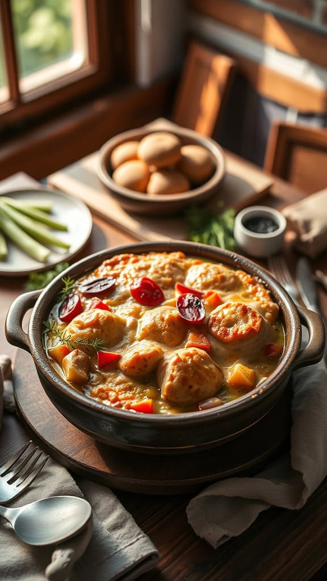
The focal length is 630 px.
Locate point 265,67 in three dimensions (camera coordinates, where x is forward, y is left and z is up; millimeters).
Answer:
(3828, -617, 1352)

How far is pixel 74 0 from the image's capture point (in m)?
3.75

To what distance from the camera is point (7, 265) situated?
2293 millimetres

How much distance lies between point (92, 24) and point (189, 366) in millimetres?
2963

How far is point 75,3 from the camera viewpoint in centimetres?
375

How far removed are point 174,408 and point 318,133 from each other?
2020 mm

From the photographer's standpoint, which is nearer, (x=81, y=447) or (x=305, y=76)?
(x=81, y=447)

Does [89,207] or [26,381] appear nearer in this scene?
[26,381]

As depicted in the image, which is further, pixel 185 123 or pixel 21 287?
pixel 185 123

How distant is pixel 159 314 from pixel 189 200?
0.89 metres

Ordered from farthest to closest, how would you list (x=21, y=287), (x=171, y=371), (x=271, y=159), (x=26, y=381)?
(x=271, y=159) → (x=21, y=287) → (x=26, y=381) → (x=171, y=371)

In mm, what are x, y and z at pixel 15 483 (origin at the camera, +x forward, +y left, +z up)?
(1571, 369, -479)

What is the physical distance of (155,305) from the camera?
5.93 ft

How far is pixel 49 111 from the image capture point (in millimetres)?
3887

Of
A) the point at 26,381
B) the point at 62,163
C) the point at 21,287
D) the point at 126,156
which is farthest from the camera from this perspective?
the point at 62,163

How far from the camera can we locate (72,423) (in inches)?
63.0

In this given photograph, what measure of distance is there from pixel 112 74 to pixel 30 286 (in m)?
2.40

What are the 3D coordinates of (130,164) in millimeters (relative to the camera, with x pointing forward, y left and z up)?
(2607, 137, 521)

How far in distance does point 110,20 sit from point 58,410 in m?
3.04

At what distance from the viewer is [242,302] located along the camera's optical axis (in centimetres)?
181

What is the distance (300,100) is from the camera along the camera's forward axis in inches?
147

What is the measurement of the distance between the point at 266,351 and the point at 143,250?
21.3 inches

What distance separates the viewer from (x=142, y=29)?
3.93m
